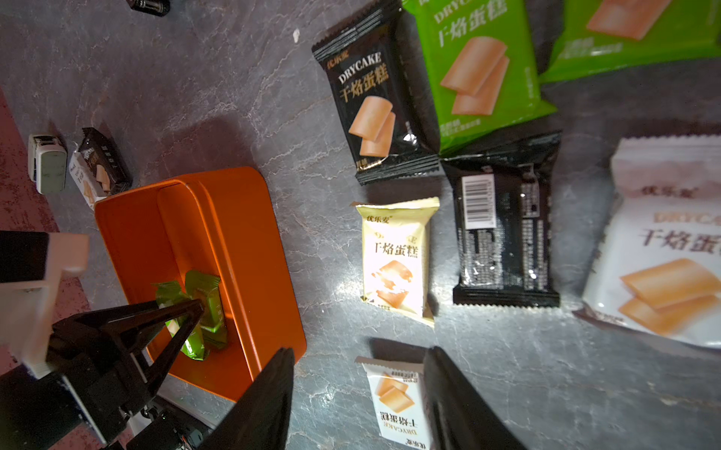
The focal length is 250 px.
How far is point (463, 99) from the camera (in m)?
0.125
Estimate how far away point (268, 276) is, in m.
0.213
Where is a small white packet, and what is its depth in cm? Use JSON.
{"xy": [396, 383], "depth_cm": 19.2}
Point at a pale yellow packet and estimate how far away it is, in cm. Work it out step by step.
Position in the image: (396, 224)
Endpoints: (397, 203), (406, 315)
Size in pixels = sqrt((406 - 397)**2 + (315 - 203)**2) = 112 px
True size ~ 7.2 cm
Distance from the camera = focal length * true size / size in pixels = 250 * 7.2 / 112 = 16.1 cm
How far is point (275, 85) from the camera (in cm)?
18.9
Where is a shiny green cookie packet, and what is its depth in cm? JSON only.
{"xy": [617, 33], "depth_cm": 9.5}
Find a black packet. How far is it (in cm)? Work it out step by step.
Position in the image: (499, 179)
Endpoints: (499, 305), (501, 145)
Size in pixels = sqrt((501 - 499)**2 + (305 - 145)**2) = 160 px
True size ~ 8.3 cm
Distance from the camera = focal length * true size / size in pixels = 250 * 8.3 / 160 = 13.0 cm
